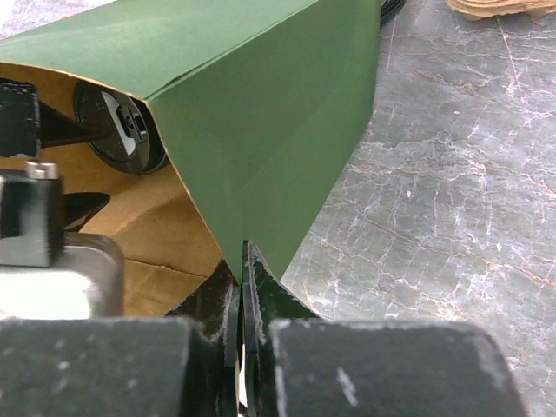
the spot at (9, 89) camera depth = 10.3 centimeters.
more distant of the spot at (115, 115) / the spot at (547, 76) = The spot at (547, 76).
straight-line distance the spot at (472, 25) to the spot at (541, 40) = 5.0 centimeters.
